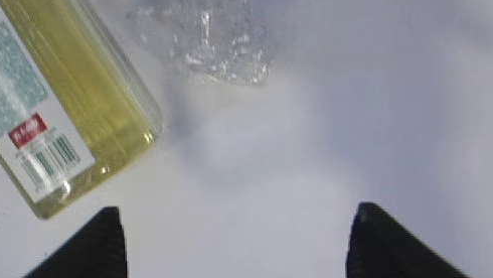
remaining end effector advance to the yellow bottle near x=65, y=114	10.4 cm
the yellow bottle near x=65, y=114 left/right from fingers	7.3 cm to the left
